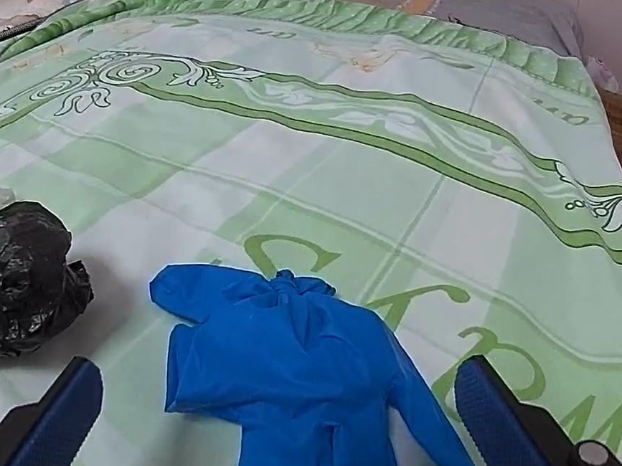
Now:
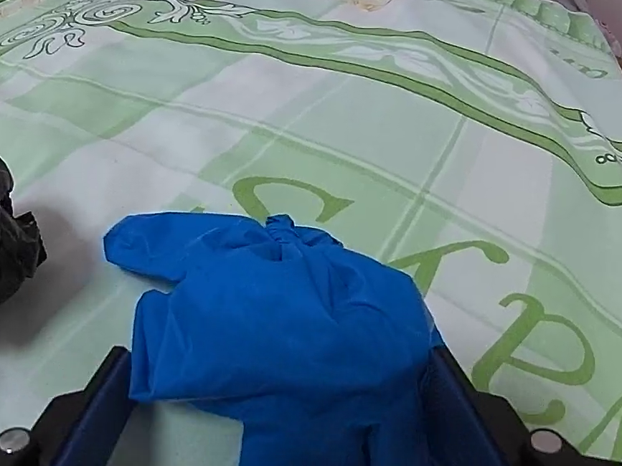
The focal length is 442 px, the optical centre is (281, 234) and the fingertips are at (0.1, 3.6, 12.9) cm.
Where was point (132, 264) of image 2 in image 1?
[172, 307]
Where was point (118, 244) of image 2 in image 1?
[161, 289]
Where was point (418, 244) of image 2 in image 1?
[392, 288]
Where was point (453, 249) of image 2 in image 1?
[422, 291]
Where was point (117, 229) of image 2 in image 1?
[159, 277]
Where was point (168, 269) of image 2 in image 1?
[198, 313]
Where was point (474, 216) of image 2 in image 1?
[441, 264]
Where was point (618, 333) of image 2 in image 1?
[570, 358]
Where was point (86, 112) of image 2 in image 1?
[118, 172]
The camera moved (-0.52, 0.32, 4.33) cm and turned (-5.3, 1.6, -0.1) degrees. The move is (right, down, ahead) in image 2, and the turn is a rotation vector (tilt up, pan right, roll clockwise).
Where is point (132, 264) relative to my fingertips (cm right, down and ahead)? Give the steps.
In image 1: (172, 307)
Lens distortion: too large to triangulate
Depth by eye ≈ 14.1 cm
Right of the camera ≈ -5.0 cm
Down from the camera ≈ 1.0 cm
From the fingertips = (right, down, depth) − fingertips = (-5.0, 1.0, 14.1) − (0.1, 3.6, 12.9) = (-5.1, -2.6, 1.2) cm
Between the fingers? no
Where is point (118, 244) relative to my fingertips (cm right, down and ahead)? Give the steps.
In image 1: (161, 289)
Lens distortion: too large to triangulate
Depth by eye ≈ 14.3 cm
Right of the camera ≈ -5.5 cm
Down from the camera ≈ 0.3 cm
From the fingertips = (right, down, depth) − fingertips = (-5.5, 0.3, 14.3) − (0.1, 3.6, 12.9) = (-5.6, -3.3, 1.4) cm
Between the fingers? no
